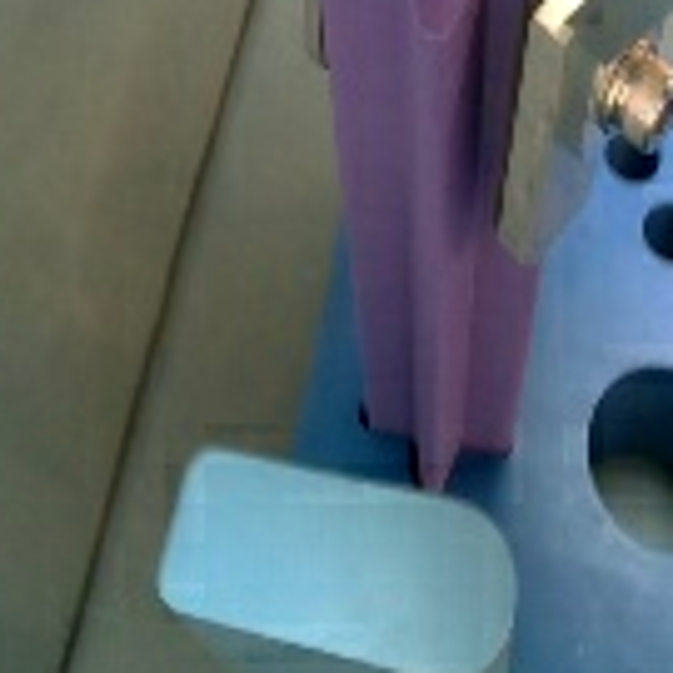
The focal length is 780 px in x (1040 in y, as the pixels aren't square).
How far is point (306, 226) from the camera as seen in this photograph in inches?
12.91

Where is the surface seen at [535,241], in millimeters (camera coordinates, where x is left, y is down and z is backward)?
(-32, -11, -124)

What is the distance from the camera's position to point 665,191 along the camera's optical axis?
0.820 ft

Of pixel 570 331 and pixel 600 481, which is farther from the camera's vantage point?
pixel 600 481

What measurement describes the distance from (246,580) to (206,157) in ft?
0.823

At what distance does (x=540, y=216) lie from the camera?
4.71 inches

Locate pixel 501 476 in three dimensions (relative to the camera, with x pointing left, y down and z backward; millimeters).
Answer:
(-47, 30, -223)

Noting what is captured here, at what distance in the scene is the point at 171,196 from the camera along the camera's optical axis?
0.329m

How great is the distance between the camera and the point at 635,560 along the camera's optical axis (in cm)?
20.8

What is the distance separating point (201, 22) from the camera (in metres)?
0.355

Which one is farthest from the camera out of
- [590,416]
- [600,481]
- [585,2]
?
[600,481]

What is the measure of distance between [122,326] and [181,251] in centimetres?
4.0

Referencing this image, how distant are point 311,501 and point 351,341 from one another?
0.428ft

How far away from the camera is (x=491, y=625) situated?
11.0 cm

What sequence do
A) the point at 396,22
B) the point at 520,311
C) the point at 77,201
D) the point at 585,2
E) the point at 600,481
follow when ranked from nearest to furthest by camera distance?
the point at 585,2 < the point at 396,22 < the point at 520,311 < the point at 600,481 < the point at 77,201

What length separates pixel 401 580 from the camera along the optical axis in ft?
0.375

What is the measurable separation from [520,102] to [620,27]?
1.6cm

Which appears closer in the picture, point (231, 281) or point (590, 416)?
point (590, 416)

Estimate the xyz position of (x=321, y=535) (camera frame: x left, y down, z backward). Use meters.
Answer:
(0.002, 0.022, -0.118)

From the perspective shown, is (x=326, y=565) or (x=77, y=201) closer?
(x=326, y=565)

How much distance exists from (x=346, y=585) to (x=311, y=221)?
0.731 ft

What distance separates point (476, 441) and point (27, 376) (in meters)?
0.157

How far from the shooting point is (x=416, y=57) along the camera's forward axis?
0.381ft
